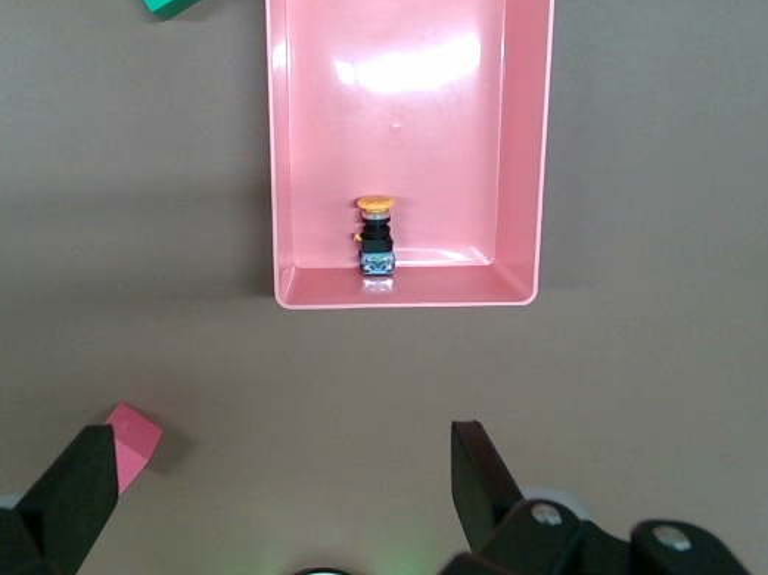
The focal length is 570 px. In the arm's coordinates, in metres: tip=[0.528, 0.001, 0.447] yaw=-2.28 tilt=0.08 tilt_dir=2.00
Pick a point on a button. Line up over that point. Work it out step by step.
Button: pixel (373, 238)
Spot straight below the gripper: (321, 200)
Gap right in the image: about 0.054 m
Gap up in the image: about -0.035 m
Image right, in the arm's axes = (cos(yaw), sin(yaw)) = (cos(-2.28), sin(-2.28)) = (-0.651, -0.759)
Image up, in the arm's axes = (-sin(yaw), cos(yaw)) = (0.759, -0.651)
Move = gap right * image right + gap up * image up = 0.054 * (-0.651, -0.759) + (-0.035) * (0.759, -0.651) = (-0.062, -0.018) m
Goal = tip + move = (0.528, 0.001) + (-0.062, -0.018) = (0.466, -0.017) m
Length of the move = sqrt((-0.062)^2 + (-0.018)^2) = 0.065 m
Already lined up (within 0.02 m)? 0.065 >= 0.02, so no
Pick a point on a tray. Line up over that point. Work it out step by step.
Tray: pixel (274, 118)
Spot straight below the gripper: (321, 200)
Gap right in the image: about -0.037 m
Gap up in the image: about 0.087 m
Image right, in the arm's axes = (cos(yaw), sin(yaw)) = (cos(-2.28), sin(-2.28)) = (-0.651, -0.759)
Image up, in the arm's axes = (-sin(yaw), cos(yaw)) = (0.759, -0.651)
Move = gap right * image right + gap up * image up = -0.037 * (-0.651, -0.759) + 0.087 * (0.759, -0.651) = (0.090, -0.029) m
Goal = tip + move = (0.528, 0.001) + (0.090, -0.029) = (0.618, -0.028) m
Length of the move = sqrt(0.090^2 + (-0.029)^2) = 0.095 m
Already lined up (within 0.02 m)? 0.095 >= 0.02, so no
